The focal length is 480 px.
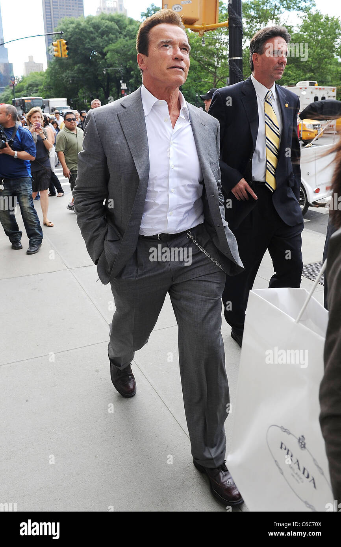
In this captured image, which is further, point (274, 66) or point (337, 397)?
point (274, 66)

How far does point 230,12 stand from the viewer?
6348 mm

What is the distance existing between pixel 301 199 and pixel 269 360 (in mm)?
7250

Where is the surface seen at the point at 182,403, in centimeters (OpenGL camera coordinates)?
(8, -88, -323)

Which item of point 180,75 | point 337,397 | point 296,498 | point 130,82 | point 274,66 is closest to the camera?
point 337,397

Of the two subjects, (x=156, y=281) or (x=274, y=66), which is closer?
(x=156, y=281)

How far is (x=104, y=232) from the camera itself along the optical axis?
8.41ft

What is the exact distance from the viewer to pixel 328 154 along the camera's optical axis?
1172mm

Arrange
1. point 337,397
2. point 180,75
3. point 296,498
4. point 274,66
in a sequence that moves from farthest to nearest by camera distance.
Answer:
1. point 274,66
2. point 180,75
3. point 296,498
4. point 337,397

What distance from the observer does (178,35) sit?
234cm

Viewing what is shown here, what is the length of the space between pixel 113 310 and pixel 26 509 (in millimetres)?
2416

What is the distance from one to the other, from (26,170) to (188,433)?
5.02 meters

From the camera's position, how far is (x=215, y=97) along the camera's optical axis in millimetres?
3426

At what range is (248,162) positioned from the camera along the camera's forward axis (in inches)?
133

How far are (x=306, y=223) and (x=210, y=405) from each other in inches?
241

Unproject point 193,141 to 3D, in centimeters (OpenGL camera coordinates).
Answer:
(12, 68, -247)

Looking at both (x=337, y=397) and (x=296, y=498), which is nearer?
(x=337, y=397)

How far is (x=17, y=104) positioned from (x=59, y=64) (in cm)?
1001

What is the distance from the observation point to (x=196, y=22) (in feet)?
22.7

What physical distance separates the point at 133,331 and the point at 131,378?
0.74 meters

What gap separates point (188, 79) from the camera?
45.2 metres

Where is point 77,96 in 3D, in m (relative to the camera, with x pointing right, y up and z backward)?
(-13.32, 25.43, -69.00)

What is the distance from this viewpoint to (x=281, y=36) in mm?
3316
